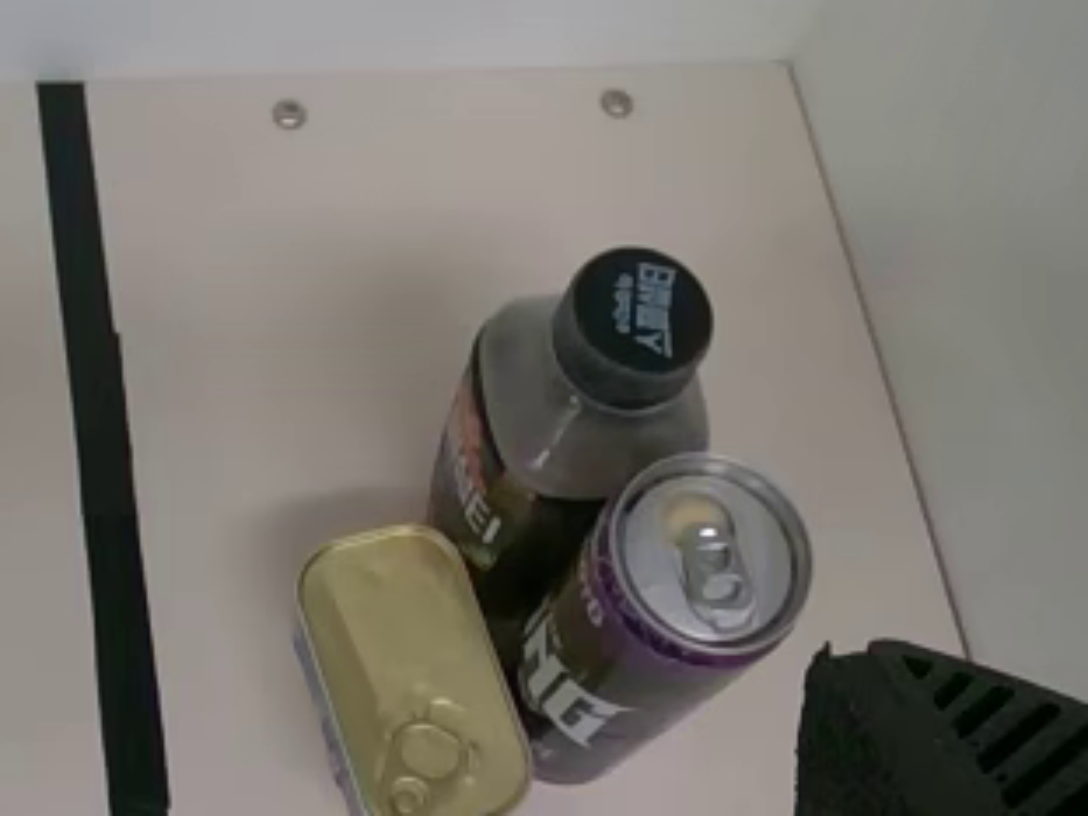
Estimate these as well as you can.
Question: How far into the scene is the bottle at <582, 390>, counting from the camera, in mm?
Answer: 366 mm

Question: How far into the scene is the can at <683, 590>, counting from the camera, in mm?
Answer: 348 mm

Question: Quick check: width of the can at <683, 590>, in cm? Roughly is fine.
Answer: 5 cm

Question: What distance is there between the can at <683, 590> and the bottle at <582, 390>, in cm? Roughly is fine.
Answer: 6 cm

